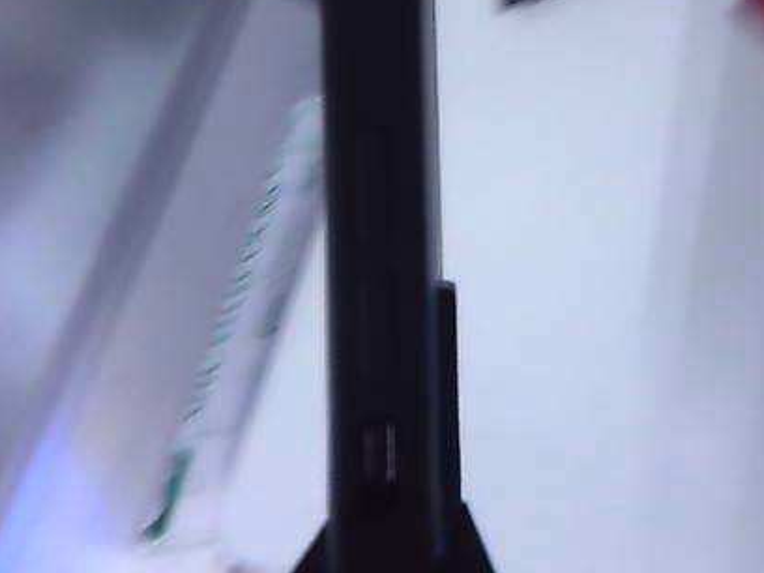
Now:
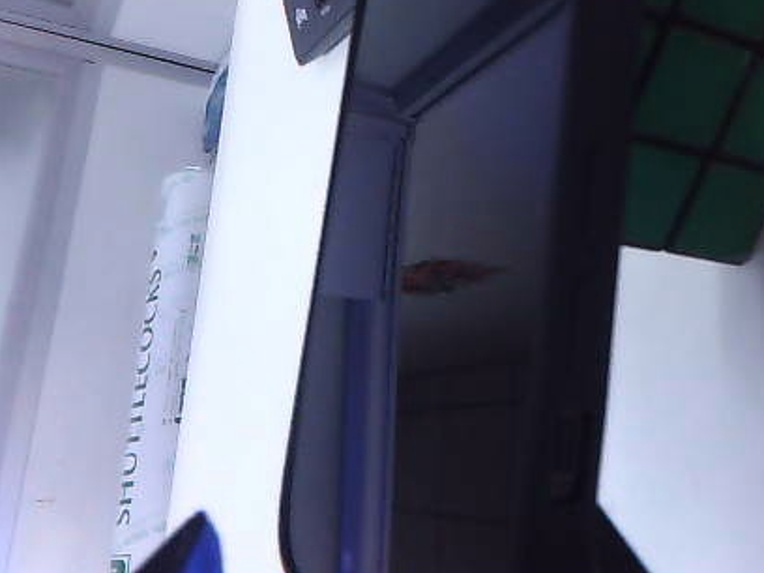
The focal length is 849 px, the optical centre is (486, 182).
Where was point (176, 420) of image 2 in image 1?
[268, 334]
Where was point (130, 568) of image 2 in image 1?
[195, 465]
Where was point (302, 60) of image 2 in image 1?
[508, 6]
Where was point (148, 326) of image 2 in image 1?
[253, 239]
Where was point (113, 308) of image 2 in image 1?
[218, 216]
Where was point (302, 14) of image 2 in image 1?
out of view
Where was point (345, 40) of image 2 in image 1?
out of view
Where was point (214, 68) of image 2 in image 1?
hidden
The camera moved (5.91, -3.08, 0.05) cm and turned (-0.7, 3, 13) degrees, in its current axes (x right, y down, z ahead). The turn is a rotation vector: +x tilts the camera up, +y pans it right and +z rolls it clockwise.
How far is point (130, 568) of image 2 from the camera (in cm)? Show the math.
In image 1: (195, 465)
Lens distortion: small
Without the rotation = (195, 465) rotated by (0.7, -3, -13) degrees = (218, 522)
Disparity in x = 218 - 130 = 88 px
Pixels from centre = 218 - 486 = -268 px
Depth = (focal length × move right - pixels from centre × move ahead) / disparity = (849 × 5.91 - (-268) × 0.05) / 88 = (5017.59 - (-13.4)) / 88 = 5030.99 / 88 = 57.2 cm
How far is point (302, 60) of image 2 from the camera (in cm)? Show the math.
In image 1: (508, 6)
Lens distortion: small
Without the rotation = (508, 6) rotated by (0.7, -3, -13) degrees = (422, 0)
Disparity in x = 422 - 302 = 120 px
Pixels from centre = 422 - 486 = -64 px
Depth = (focal length × move right - pixels from centre × move ahead) / disparity = (849 × 5.91 - (-64) × 0.05) / 120 = (5017.59 - (-3.2)) / 120 = 5020.79 / 120 = 41.8 cm
